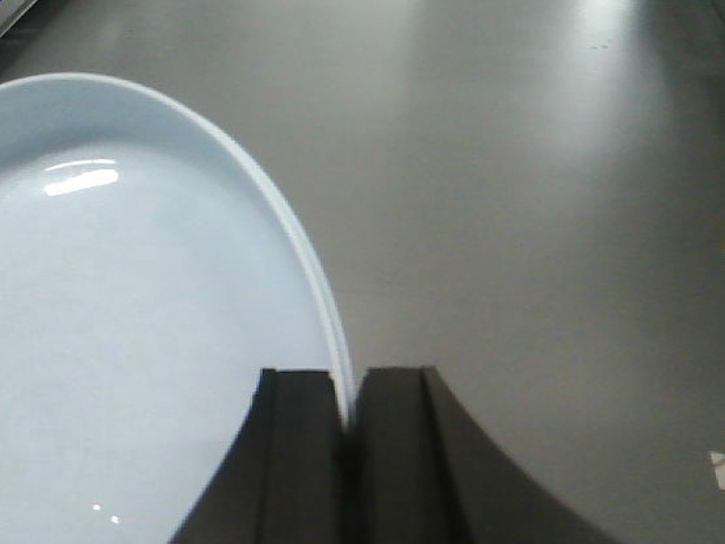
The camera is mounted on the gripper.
Q1. Checking: how far is the pale bluish-white plate seen at (x=97, y=340) from my camera right now? Answer in a sentence.
A1. The depth at the pale bluish-white plate seen at (x=97, y=340) is 0.16 m.

Q2. In this picture, how far from the camera is the surface at (x=532, y=154)? Answer in a sentence.
A2. The z-distance from the camera to the surface at (x=532, y=154) is 1.83 m.

Q3. Which lies at a shorter distance from the camera: the surface at (x=491, y=451) or the surface at (x=682, y=438)? Answer in a sentence.
A3. Between the surface at (x=491, y=451) and the surface at (x=682, y=438), the one that comes first in depth is the surface at (x=491, y=451).

Q4. Depth estimate for the surface at (x=485, y=309), please. Answer in a sentence.
A4. The estimated depth of the surface at (x=485, y=309) from the camera is 1.45 m.

Q5. distance camera the surface at (x=532, y=463)
Answer in a sentence.
A5. Along the camera's viewing axis, the surface at (x=532, y=463) is 1.21 m out.

Q6. The surface at (x=352, y=296) is how far from the camera? Answer in a sentence.
A6. Seen from the camera, the surface at (x=352, y=296) lies at a depth of 1.49 m.

Q7. camera to the surface at (x=97, y=243) distance pls
Answer in a sentence.
A7. Along the camera's viewing axis, the surface at (x=97, y=243) is 0.17 m out.

